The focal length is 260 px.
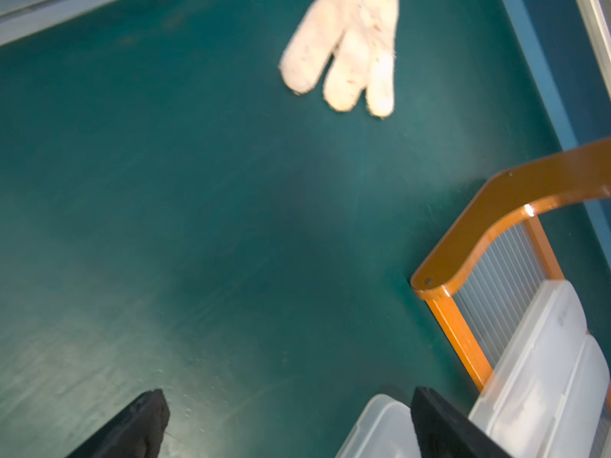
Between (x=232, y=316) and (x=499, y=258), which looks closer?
(x=232, y=316)

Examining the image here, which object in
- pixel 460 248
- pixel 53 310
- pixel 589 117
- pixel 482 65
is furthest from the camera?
pixel 589 117

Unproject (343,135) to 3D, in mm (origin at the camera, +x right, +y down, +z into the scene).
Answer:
(31, -72, 222)

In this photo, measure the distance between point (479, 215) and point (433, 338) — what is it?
118 mm

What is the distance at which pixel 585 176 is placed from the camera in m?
0.214

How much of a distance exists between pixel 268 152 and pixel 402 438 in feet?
0.765

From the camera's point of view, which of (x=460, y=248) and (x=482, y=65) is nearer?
(x=460, y=248)

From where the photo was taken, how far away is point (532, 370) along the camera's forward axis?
248 millimetres

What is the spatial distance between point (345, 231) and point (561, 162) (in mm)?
205

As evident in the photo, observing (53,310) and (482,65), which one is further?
(482,65)

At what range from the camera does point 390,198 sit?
239 mm

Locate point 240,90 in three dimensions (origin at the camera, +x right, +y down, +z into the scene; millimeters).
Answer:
(-47, -91, 185)

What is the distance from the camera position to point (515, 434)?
23.1 cm

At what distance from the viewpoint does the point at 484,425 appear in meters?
0.220

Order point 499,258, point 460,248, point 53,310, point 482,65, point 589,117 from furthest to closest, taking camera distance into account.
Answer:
point 589,117, point 482,65, point 499,258, point 460,248, point 53,310

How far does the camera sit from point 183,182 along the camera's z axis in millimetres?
161

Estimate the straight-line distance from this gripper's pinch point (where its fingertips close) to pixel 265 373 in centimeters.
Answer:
9.0

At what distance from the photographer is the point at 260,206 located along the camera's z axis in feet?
0.599

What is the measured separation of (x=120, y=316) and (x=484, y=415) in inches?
11.68

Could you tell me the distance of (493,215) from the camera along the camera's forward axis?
0.798 ft

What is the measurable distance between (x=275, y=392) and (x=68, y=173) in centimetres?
17.8

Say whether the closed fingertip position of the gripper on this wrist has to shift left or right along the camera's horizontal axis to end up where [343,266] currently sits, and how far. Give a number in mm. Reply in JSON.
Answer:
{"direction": "right", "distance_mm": 36}

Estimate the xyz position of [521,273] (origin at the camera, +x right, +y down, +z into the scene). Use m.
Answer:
(0.237, 0.047, 0.297)

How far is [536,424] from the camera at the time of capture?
0.244 m

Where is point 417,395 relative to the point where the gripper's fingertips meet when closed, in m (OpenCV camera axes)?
(0.044, -0.004, -0.006)

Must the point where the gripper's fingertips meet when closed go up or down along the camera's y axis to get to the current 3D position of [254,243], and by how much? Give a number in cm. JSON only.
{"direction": "up", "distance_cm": 4.7}

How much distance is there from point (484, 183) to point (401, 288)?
0.163 metres
